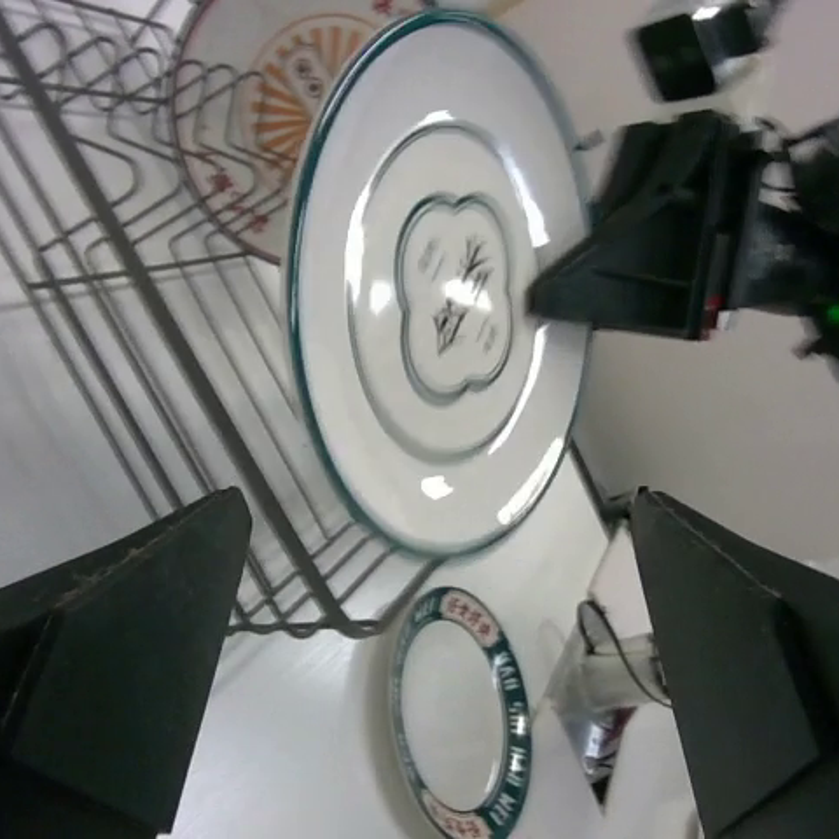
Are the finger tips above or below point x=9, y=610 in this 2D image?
above

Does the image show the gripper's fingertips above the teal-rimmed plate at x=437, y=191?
no

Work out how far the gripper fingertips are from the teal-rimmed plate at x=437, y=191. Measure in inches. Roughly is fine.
5 in

